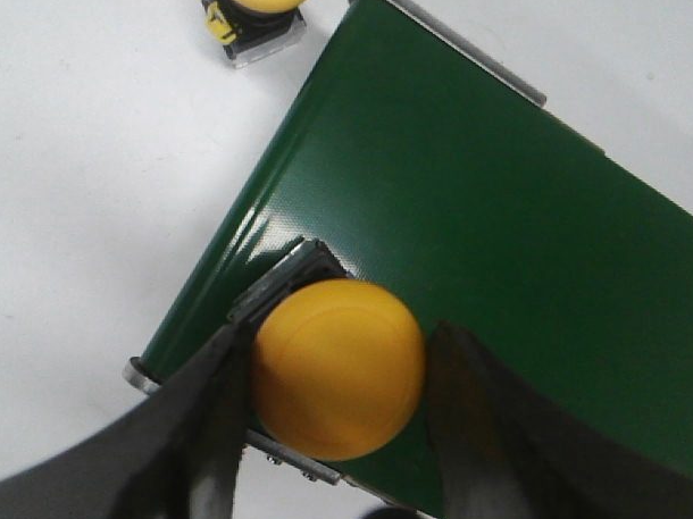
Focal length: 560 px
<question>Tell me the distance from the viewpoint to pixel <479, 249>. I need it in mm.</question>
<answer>208 mm.</answer>
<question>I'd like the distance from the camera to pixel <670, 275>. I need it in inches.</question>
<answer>8.9 in.</answer>
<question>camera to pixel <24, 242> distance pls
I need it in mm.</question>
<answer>234 mm.</answer>
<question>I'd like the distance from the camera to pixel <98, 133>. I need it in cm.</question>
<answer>23.9 cm.</answer>
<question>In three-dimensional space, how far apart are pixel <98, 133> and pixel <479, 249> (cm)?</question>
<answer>16.7 cm.</answer>
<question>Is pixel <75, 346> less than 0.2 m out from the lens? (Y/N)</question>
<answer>N.</answer>
